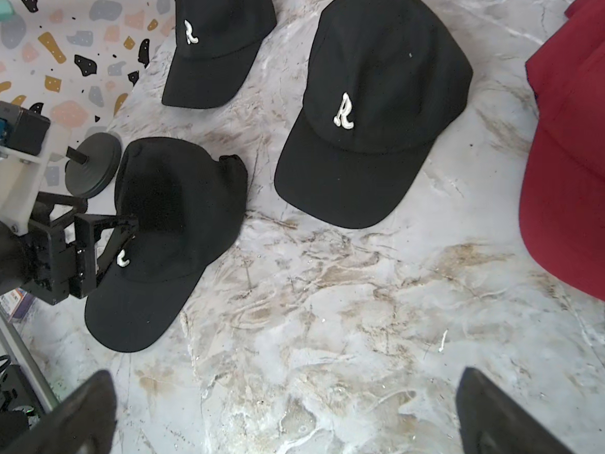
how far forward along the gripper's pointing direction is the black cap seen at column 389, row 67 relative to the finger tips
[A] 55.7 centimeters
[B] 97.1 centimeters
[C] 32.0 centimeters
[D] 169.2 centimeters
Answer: C
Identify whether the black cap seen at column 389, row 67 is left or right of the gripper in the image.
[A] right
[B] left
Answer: A
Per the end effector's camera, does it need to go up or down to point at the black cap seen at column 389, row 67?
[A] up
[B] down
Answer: A
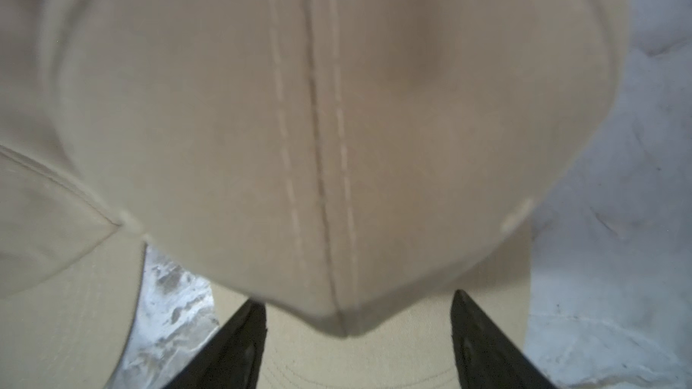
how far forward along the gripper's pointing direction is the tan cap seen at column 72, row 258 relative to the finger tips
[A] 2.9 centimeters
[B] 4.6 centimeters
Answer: B
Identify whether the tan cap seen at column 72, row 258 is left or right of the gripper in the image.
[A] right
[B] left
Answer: B
